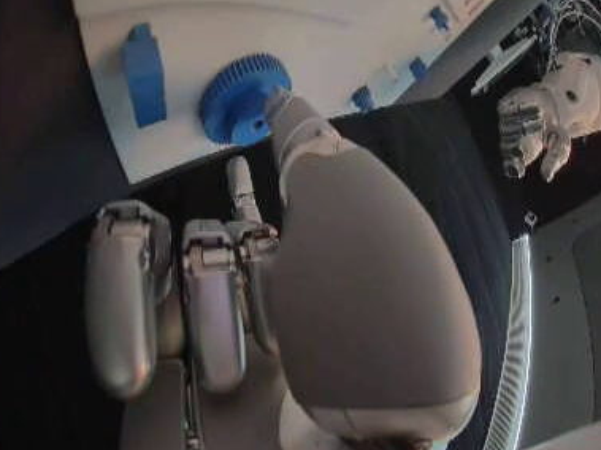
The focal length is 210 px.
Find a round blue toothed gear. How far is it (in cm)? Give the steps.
Location: (241, 97)
Edge pixels: (219, 144), (265, 54)
Span in pixels = √((265 − 219)² + (144 − 54)²) = 101 px
Actual span ≈ 5.5 cm
Depth = focal length × actual span ÷ span in pixels = 210 × 5.5 ÷ 101 = 11.4 cm
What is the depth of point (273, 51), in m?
0.108
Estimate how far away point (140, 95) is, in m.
0.055
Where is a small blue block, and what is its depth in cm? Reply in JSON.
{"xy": [145, 72], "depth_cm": 5.1}
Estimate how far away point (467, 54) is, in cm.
33.5
